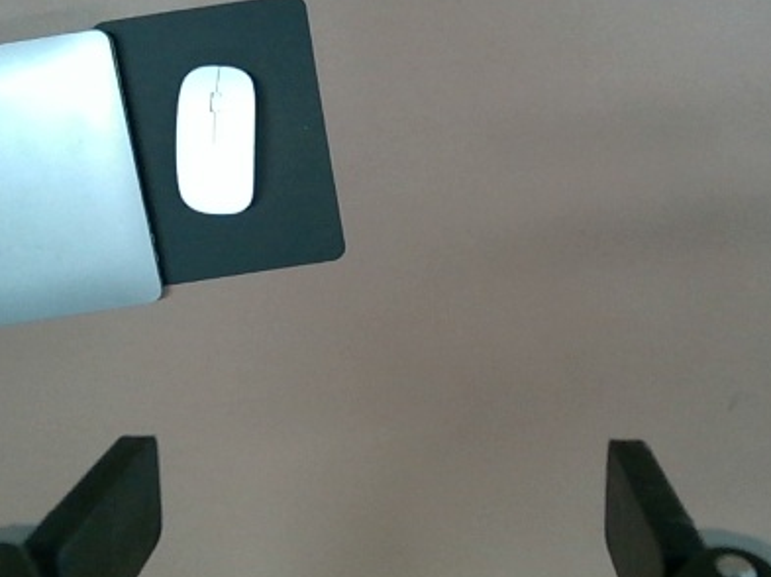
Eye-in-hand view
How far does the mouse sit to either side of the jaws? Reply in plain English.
Roughly 148 millimetres left for the mouse.
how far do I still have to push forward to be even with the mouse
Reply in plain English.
It's 410 millimetres.
